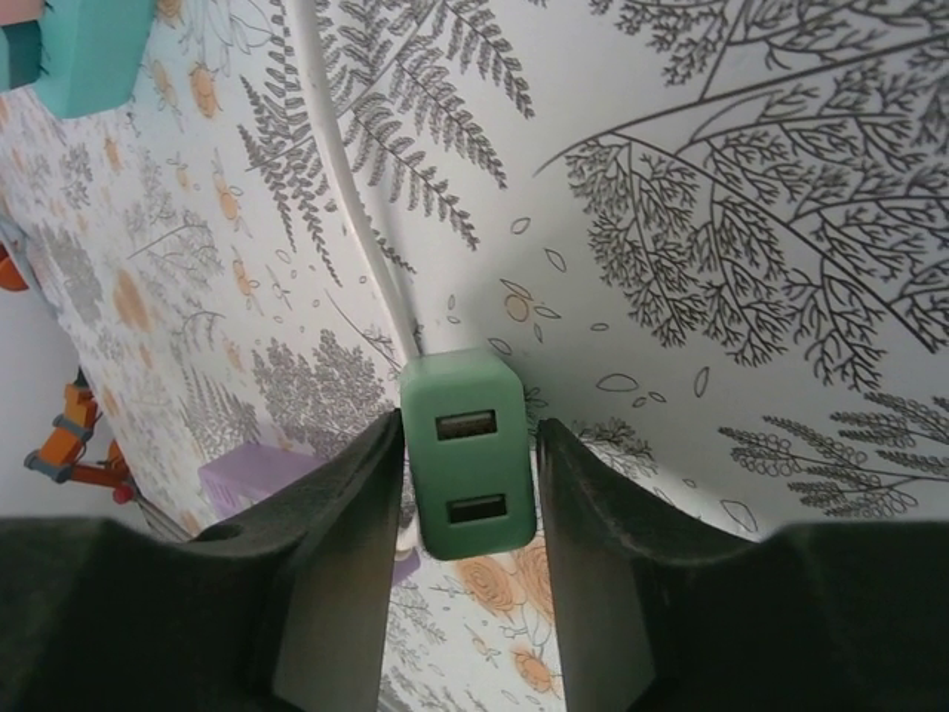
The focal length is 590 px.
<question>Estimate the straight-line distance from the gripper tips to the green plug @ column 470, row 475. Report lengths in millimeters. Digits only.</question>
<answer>20</answer>
